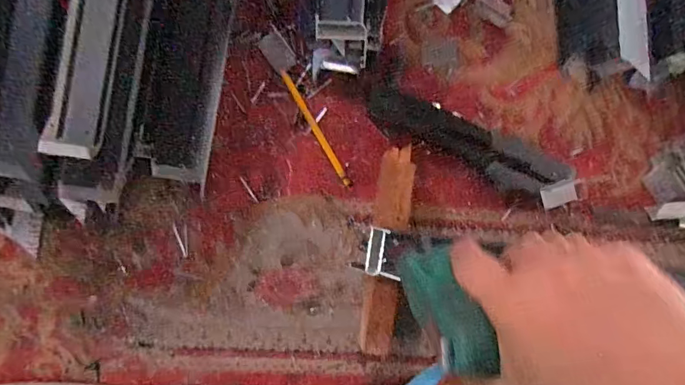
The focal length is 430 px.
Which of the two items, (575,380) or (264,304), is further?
(264,304)

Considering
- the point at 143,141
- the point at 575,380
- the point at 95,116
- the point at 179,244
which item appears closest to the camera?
the point at 575,380

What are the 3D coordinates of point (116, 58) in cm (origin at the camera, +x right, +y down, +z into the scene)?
(-20.6, -12.2, 39.0)

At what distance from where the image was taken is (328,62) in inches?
18.08

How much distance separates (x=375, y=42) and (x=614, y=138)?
31.3 cm

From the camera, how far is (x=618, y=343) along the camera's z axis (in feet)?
0.639

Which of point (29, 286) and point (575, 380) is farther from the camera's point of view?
point (29, 286)

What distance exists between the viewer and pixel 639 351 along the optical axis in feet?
0.633

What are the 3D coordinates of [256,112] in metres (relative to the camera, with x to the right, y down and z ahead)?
(-0.096, -0.089, 0.478)

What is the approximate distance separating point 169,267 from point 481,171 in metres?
0.369

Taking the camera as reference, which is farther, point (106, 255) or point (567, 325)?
point (106, 255)

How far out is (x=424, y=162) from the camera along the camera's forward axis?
485 millimetres

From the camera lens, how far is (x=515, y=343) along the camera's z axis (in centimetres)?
21.1

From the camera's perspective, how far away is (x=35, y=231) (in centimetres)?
43.6

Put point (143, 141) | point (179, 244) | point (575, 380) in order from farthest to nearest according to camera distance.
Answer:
point (179, 244), point (143, 141), point (575, 380)

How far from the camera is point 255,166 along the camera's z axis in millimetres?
482

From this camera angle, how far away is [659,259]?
51.6 centimetres

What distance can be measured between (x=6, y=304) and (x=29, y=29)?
0.966 ft

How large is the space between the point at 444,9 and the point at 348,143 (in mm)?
189

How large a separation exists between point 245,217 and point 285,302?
10.7cm

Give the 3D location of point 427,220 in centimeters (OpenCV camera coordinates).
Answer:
(9.8, 3.2, 49.3)

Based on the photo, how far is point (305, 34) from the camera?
470 mm

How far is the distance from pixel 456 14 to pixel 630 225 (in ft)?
1.067
